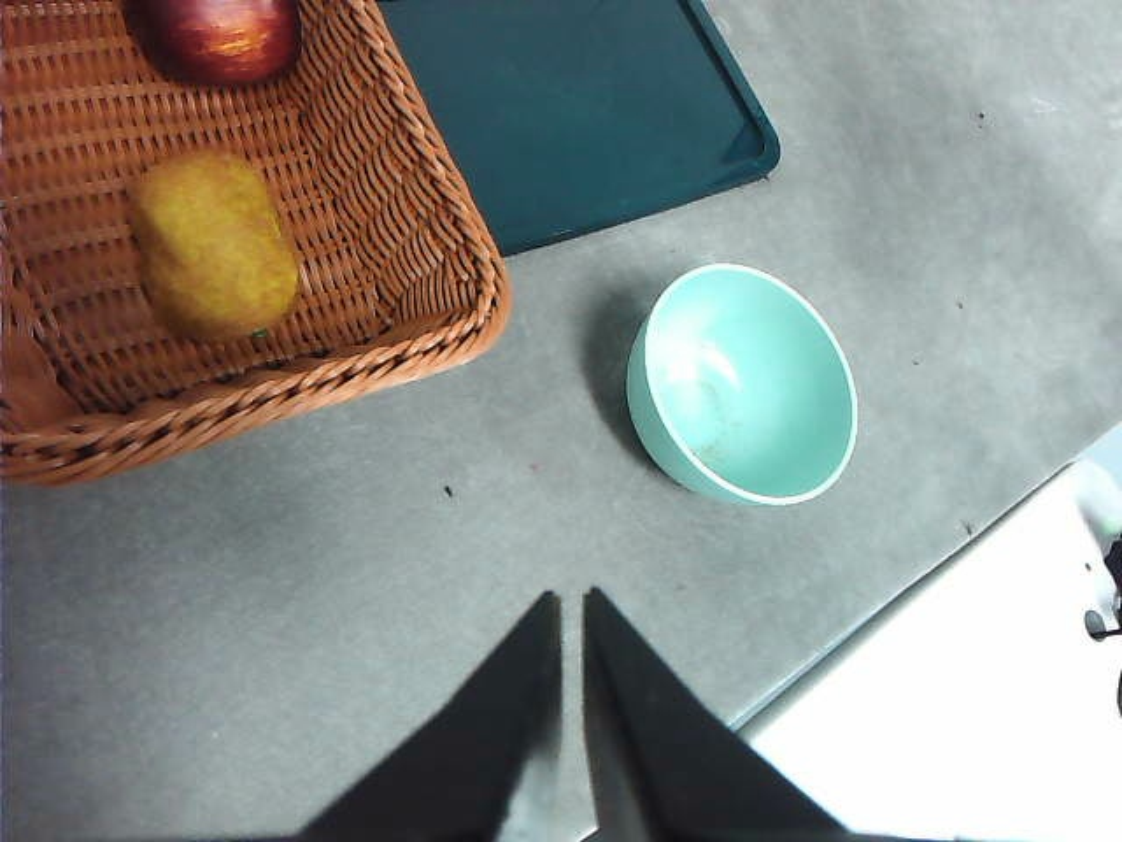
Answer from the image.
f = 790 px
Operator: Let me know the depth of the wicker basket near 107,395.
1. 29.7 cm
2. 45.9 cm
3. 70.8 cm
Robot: 1.
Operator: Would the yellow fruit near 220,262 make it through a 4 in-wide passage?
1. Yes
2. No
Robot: 1.
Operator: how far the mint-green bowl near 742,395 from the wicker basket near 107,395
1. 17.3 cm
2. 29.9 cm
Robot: 2.
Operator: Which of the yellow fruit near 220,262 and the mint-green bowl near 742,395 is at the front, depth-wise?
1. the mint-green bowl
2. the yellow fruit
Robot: 2.
